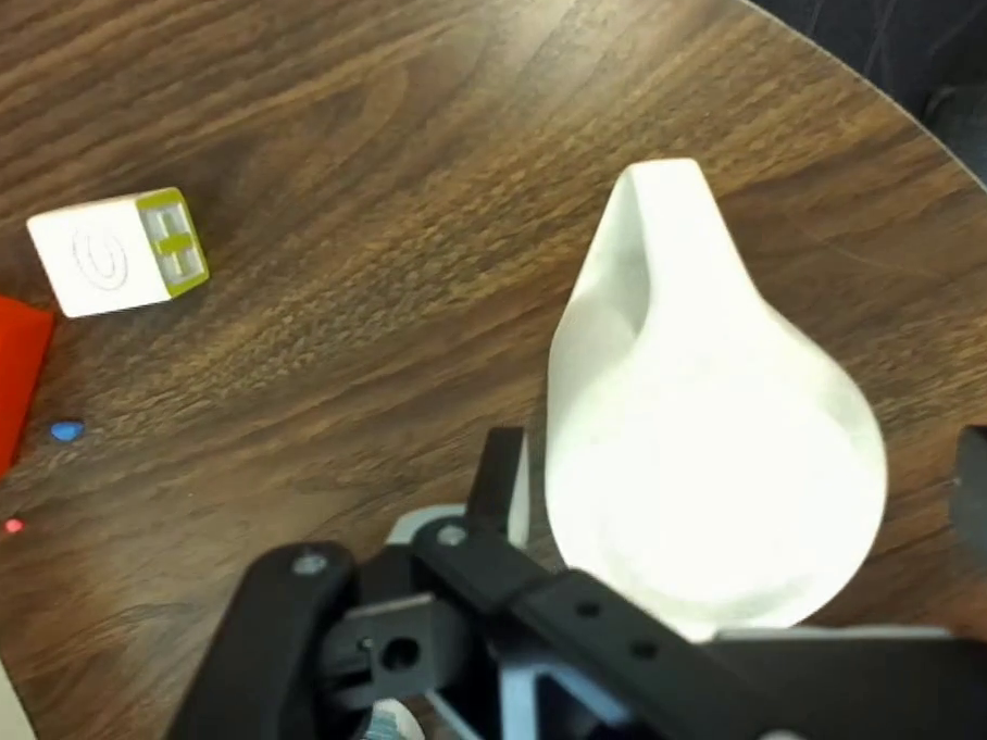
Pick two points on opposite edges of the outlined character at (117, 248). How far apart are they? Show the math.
Real size: about 3.1 cm
Opposite edges: (107, 199), (131, 307)
Size in pixels = sqrt((131 - 107)^2 + (307 - 199)^2) = 111 px
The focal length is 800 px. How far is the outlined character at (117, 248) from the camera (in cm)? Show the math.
Depth = focal length * real size / size in pixels = 800 * 3.1 / 111 = 22.3 cm
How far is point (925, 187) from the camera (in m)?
0.266
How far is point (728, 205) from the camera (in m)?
0.265
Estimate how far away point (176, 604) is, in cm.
29.9
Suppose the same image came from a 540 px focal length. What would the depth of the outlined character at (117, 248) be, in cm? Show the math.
Depth = focal length * real size / size in pixels = 540 * 3.1 / 111 = 15.1 cm
